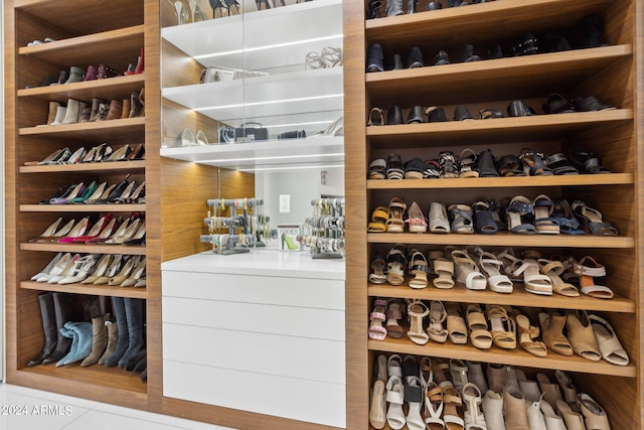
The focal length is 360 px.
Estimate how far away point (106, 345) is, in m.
1.691
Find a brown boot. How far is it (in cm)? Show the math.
Position in the image: (97, 340)
Opposite edges: (91, 365), (103, 315)
Apparent size = √((103 - 91)² + (365 - 315)²) = 51 px
True size ≈ 23.5 cm
Depth = focal length × true size / apparent size = 360 × 23.5 / 51 = 165.9 cm
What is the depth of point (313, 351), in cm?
123.0
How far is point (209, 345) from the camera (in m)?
1.333
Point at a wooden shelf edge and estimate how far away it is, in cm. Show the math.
Position in the image: (504, 299)
Opposite edges: (367, 289), (635, 305)
Apparent size = √((635 - 367)² + (305 - 289)²) = 268 px
True size ≈ 82.7 cm
Depth = focal length × true size / apparent size = 360 × 82.7 / 268 = 111.1 cm
